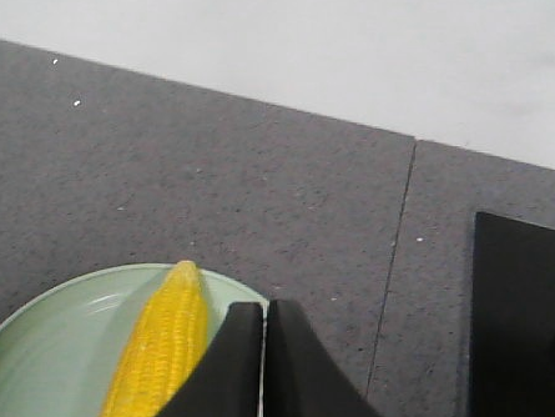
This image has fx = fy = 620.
Please tell me the depth of the point at 53,362 as seen from the camera.

~36.7 cm.

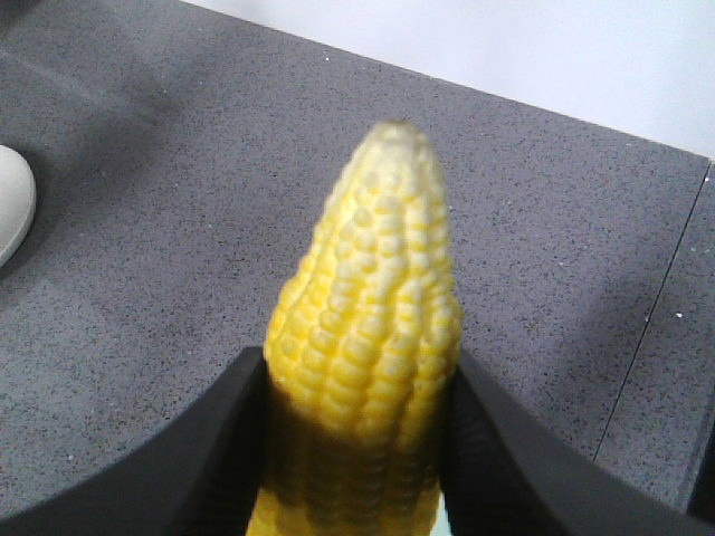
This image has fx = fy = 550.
Please tell me the depth of the point at 403,223 as seen from the camera.

~9.6 cm.

